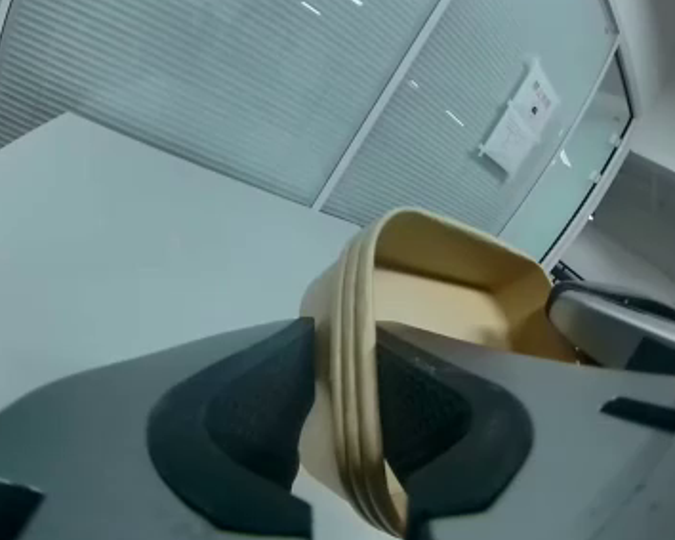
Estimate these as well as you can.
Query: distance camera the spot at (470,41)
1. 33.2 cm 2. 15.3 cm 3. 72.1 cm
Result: 3.
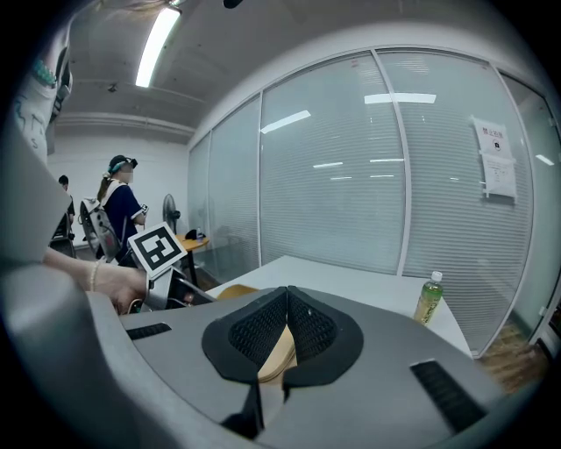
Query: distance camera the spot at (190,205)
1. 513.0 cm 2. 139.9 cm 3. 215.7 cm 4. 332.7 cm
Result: 3.
